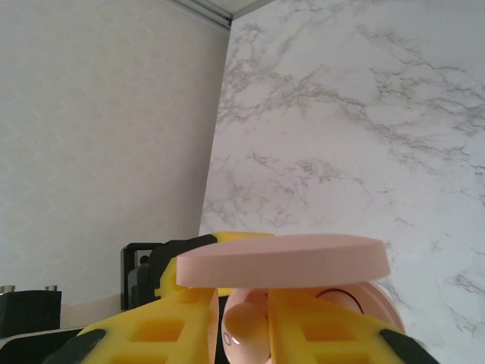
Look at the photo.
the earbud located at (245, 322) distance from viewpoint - 10 cm
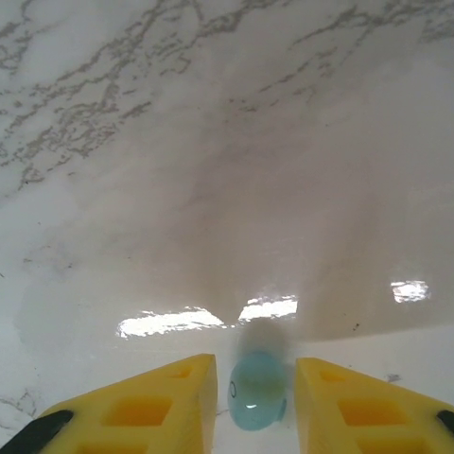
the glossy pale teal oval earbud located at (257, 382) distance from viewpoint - 10 cm
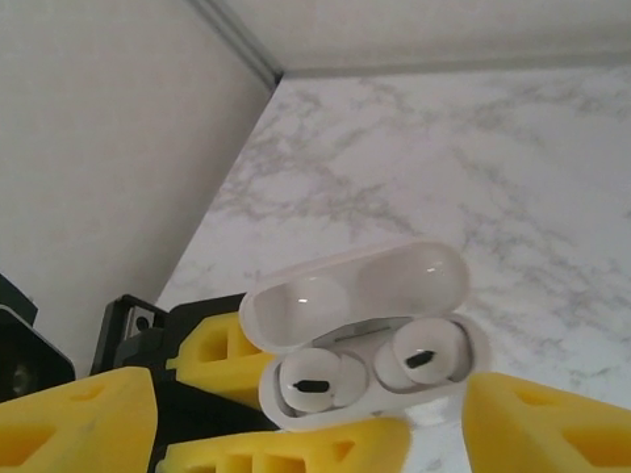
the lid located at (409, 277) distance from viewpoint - 13 cm
